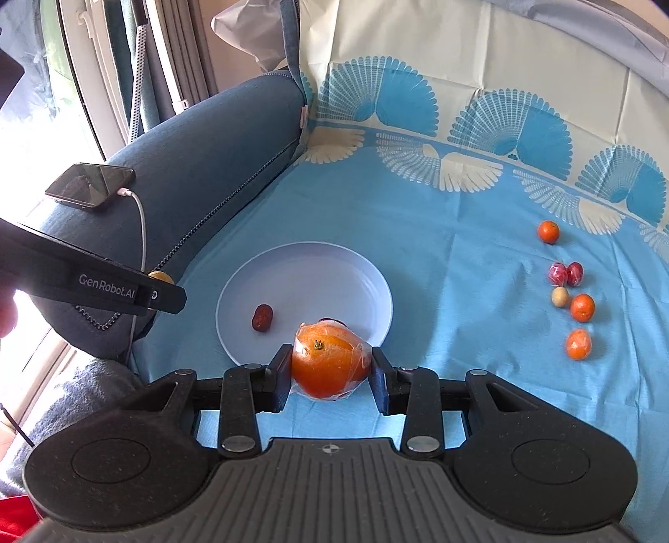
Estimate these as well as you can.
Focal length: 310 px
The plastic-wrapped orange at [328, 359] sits 11.7 cm from the camera.
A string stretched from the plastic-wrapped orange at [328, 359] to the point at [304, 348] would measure 1.1 cm.
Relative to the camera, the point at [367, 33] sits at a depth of 48.7 cm.
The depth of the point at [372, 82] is 54.9 cm.
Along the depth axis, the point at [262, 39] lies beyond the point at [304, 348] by 45.2 cm.
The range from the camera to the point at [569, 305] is 33.8 cm.
